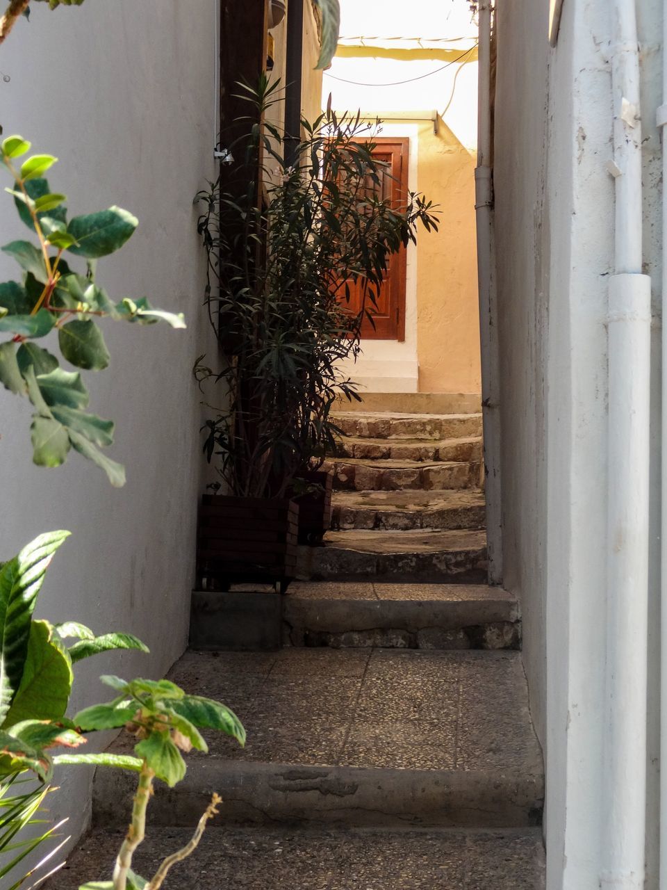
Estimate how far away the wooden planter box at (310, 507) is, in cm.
423.8
